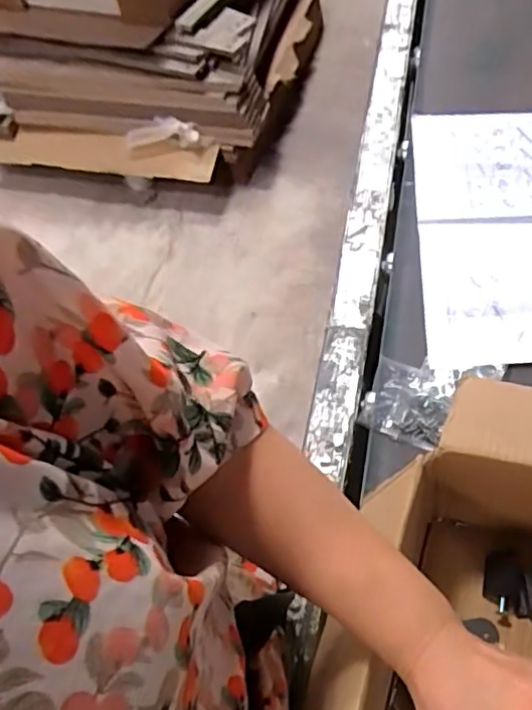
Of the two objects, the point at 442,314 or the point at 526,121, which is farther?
the point at 526,121

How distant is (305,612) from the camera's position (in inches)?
18.89

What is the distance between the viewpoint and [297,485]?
34.2 cm

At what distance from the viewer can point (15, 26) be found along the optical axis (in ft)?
8.442

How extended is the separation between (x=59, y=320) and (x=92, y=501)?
71 millimetres

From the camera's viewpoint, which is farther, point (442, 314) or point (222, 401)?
point (442, 314)

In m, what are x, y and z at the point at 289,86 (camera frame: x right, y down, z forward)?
(0.139, -0.978, 2.500)

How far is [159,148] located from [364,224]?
1.698 meters

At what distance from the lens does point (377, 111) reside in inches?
35.50

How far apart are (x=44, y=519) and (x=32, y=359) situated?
0.212 ft

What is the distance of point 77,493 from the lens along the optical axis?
0.771ft

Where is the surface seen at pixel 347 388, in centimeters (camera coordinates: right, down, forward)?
(8.9, 3.8, 61.3)

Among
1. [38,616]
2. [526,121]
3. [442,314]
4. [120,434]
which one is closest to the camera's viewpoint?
[38,616]

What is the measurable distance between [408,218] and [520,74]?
0.627 meters

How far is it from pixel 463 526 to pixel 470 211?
0.425 meters

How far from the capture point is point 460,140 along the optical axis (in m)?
0.806

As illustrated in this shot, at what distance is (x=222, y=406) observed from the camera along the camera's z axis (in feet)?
1.079

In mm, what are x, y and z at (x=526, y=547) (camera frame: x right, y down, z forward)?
(223, 165, 457)

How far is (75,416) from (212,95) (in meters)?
2.044

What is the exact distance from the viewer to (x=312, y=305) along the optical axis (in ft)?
6.357

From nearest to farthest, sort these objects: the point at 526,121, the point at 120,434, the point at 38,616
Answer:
the point at 38,616 → the point at 120,434 → the point at 526,121

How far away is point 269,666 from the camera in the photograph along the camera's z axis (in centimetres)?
35.1

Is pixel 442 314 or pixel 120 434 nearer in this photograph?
pixel 120 434
